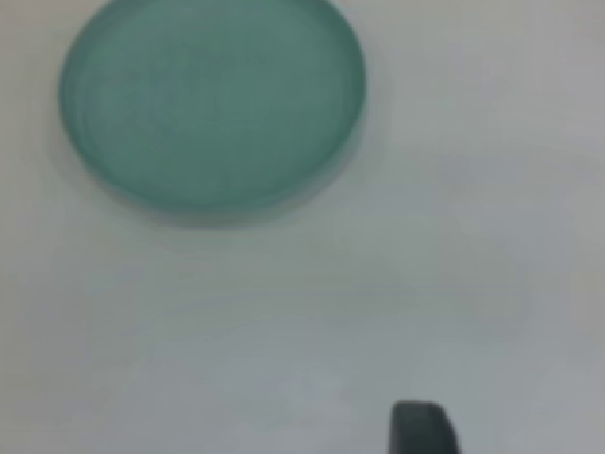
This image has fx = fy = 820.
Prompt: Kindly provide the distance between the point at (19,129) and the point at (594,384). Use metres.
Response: Estimated: 0.388m.

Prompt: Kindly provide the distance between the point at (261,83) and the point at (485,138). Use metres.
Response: Estimated: 0.151m.

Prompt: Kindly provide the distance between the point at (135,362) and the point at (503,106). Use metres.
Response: Estimated: 0.288m.

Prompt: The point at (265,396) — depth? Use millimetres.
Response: Depth: 456mm.

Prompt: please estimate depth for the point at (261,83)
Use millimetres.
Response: Close to 553mm.

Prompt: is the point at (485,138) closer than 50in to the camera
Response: Yes

